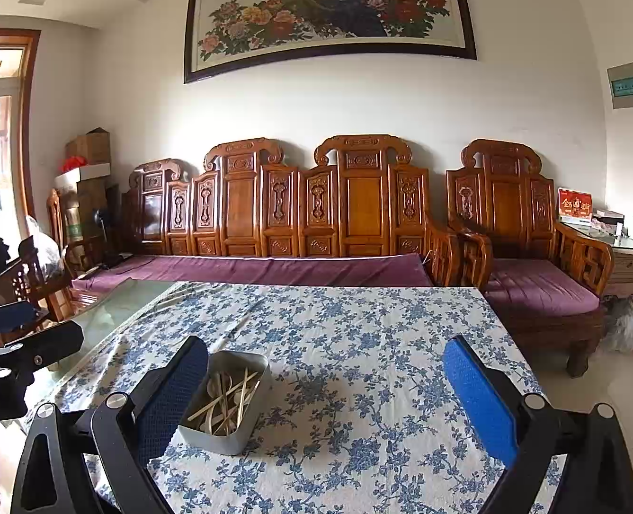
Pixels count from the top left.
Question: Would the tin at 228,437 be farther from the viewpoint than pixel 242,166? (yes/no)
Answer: No

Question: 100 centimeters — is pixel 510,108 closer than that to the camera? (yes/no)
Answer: No

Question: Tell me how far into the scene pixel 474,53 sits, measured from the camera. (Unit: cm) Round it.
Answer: It's 116 centimeters away.

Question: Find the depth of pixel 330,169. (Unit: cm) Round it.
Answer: Roughly 152 centimeters.

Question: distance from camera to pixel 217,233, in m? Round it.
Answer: Approximately 1.68 meters.

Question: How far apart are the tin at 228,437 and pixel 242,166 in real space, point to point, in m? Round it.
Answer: Straight line: 1.52 meters.

